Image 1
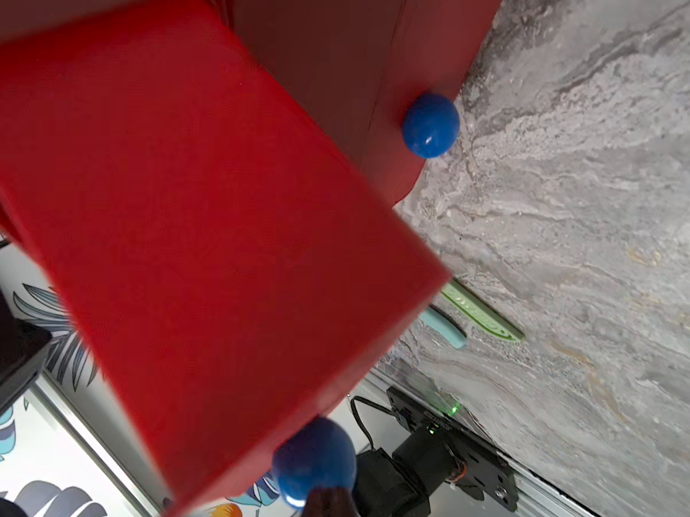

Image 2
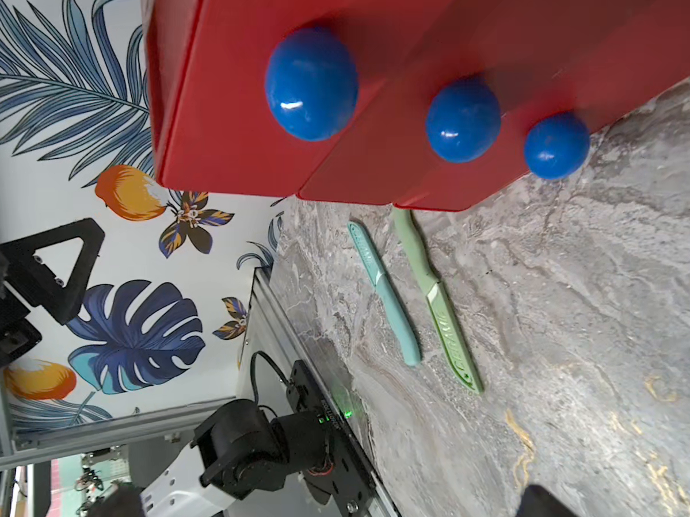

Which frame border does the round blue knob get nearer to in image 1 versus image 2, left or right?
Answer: right
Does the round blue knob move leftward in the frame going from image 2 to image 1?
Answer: no
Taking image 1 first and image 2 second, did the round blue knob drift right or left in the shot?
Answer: left
